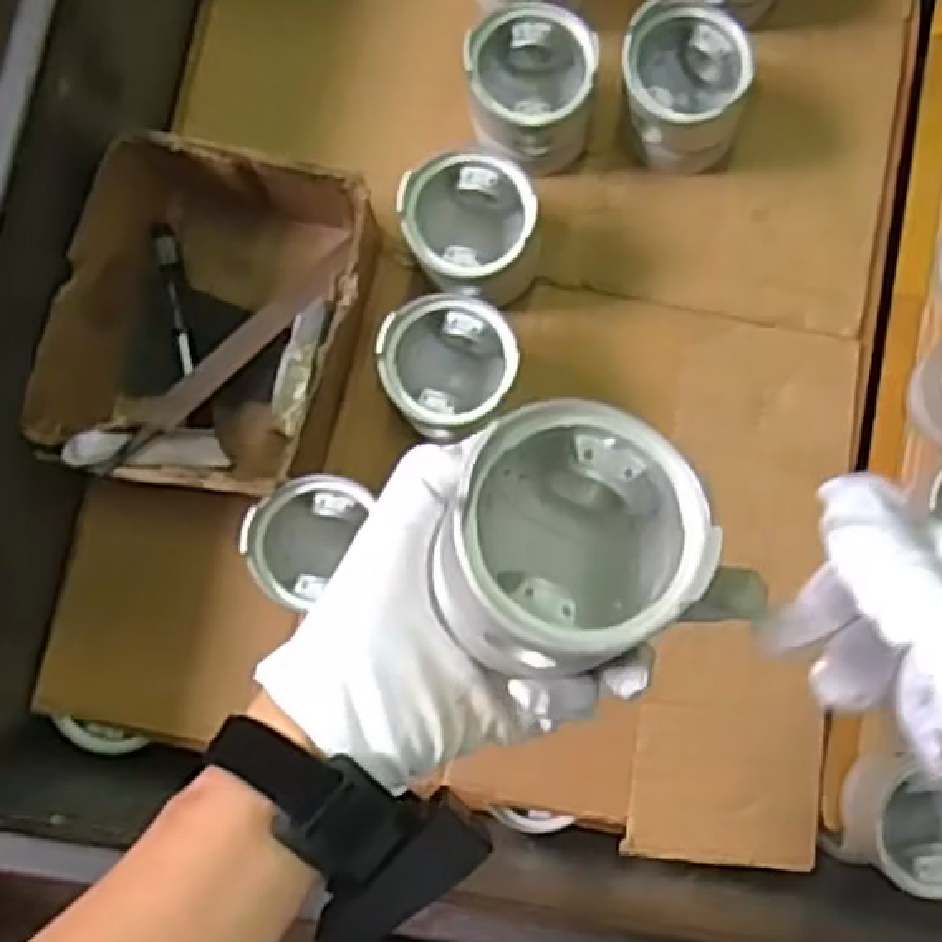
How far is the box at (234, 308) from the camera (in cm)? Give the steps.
Opposite edges: (241, 153), (161, 485)
Actual size ≈ 22.8 cm
Size in the image = √((241 − 161)² + (485 − 153)²) = 342 px
Focal length ≈ 1090 px
Distance from the camera = focal length × actual size ÷ size in the image = 1090 × 22.8 ÷ 342 = 72.7 cm
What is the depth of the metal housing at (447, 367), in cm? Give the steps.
Opposite edges: (447, 294), (447, 441)
Actual size ≈ 9.8 cm
Size in the image = 441 − 294 = 147 px
Distance from the camera = focal length × actual size ÷ size in the image = 1090 × 9.8 ÷ 147 = 72.7 cm
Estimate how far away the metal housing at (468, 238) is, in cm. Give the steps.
Opposite edges: (485, 151), (485, 300)
Actual size ≈ 10.1 cm
Size in the image = 300 − 151 = 149 px
Distance from the camera = focal length × actual size ÷ size in the image = 1090 × 10.1 ÷ 149 = 73.9 cm
